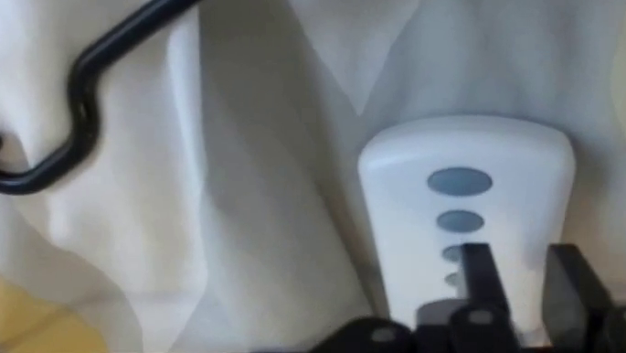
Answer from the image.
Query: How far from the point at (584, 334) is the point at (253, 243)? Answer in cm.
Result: ~10 centimetres
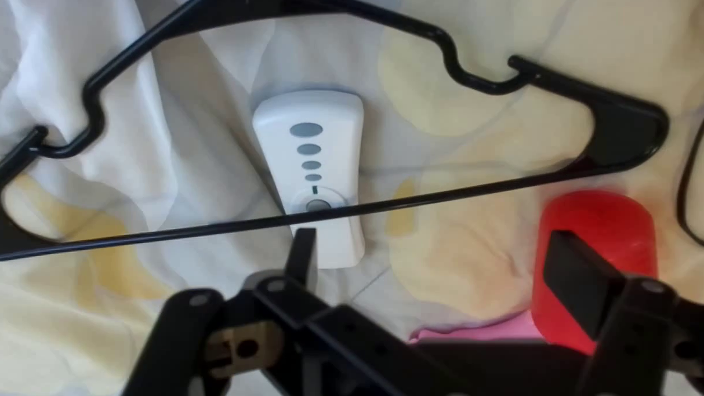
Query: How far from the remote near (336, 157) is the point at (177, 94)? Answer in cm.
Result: ~9 centimetres
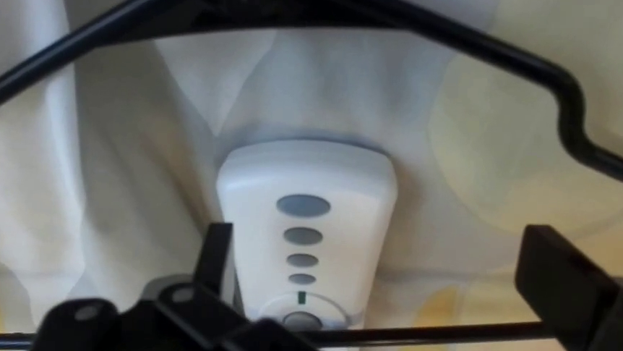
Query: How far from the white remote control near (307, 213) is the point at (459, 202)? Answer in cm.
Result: ~5 centimetres
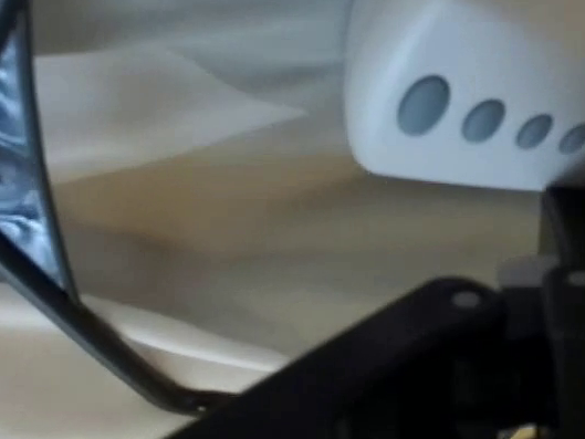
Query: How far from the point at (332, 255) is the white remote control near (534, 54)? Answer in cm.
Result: ~8 centimetres
